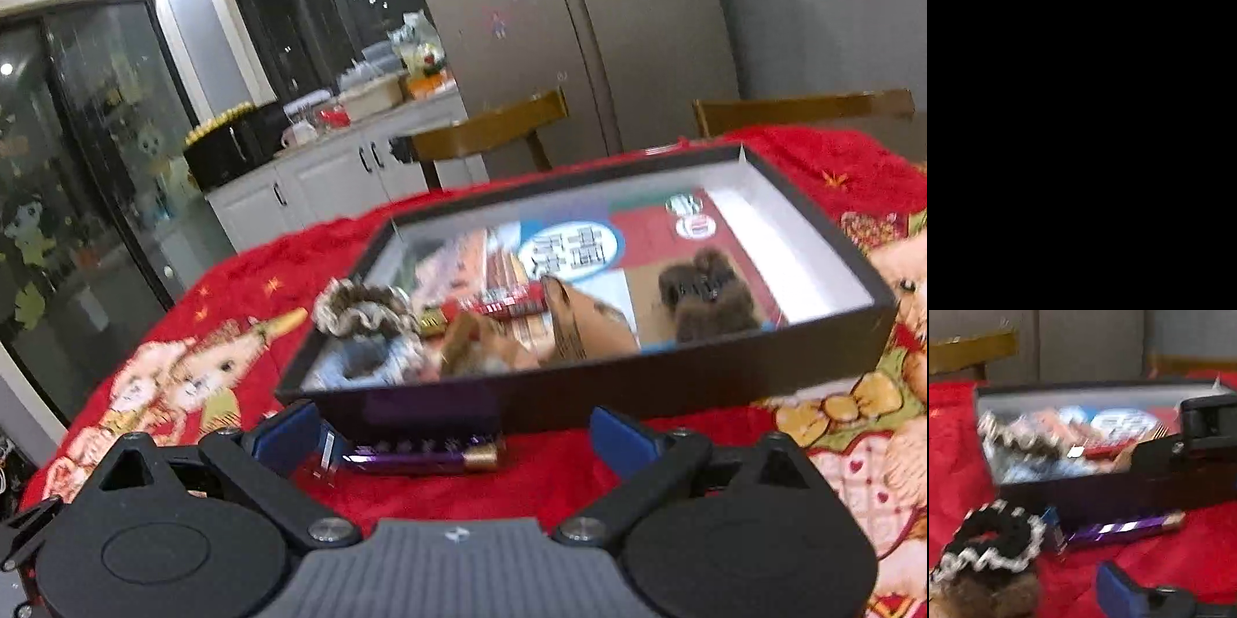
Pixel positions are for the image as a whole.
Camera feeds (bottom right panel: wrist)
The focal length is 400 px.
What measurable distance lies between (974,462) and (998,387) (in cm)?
12.3

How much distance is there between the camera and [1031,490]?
9.48 inches

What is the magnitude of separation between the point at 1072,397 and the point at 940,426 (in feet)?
0.505

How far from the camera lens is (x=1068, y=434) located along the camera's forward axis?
0.392 m

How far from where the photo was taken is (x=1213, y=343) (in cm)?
137.2

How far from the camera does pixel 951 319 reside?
126.6 cm

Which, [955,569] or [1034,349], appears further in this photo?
[1034,349]

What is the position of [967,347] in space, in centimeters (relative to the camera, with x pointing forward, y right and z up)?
(106.2, -32.1, 33.6)

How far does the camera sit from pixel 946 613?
0.187m

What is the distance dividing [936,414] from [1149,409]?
25.2 cm

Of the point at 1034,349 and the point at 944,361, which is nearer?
the point at 944,361

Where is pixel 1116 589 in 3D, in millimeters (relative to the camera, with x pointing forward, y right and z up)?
(119, 11, -39)

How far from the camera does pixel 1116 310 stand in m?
1.523

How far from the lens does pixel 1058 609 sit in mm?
201

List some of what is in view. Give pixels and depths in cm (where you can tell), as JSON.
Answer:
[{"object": "brown furry clip", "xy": [1006, 606], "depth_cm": 17.3}, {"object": "black-and-white scrunchie", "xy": [993, 540]}, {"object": "purple bar", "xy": [1123, 526], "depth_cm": 25.9}, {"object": "box", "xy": [1064, 486], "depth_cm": 24.5}]

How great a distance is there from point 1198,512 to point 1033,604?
16.2 cm

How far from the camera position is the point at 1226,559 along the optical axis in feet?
0.800

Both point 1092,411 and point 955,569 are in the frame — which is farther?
point 1092,411
